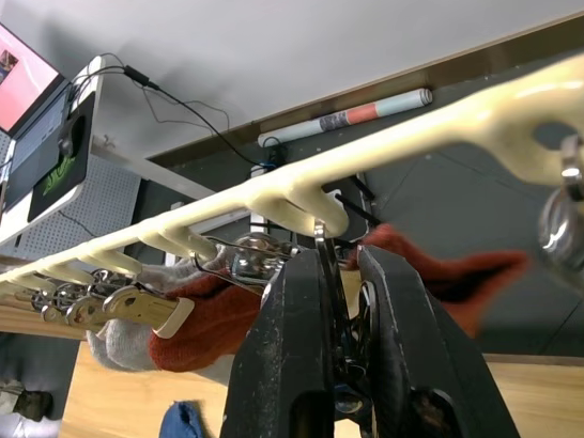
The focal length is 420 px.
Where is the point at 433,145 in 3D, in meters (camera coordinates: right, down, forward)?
(0.026, -0.013, 0.074)

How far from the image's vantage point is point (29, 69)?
3.543 ft

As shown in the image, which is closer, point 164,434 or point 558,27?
point 164,434

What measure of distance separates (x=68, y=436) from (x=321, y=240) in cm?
61.2

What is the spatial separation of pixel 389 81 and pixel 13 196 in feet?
3.470

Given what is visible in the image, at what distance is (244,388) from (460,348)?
0.112ft

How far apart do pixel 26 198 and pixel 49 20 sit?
1.525ft

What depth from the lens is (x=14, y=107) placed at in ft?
3.825

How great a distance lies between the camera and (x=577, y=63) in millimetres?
73

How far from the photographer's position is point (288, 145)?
1384mm

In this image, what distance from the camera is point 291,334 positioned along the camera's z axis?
0.066m

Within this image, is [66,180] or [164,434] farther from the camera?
[66,180]

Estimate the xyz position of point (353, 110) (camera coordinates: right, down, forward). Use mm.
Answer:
(180, -316, 1209)

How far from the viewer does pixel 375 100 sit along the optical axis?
3.933 ft

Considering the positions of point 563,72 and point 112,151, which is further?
point 112,151

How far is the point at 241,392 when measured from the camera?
0.061 m

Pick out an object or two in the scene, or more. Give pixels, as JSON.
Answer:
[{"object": "metal clips", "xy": [327, 272]}]

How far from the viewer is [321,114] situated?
131.1 cm
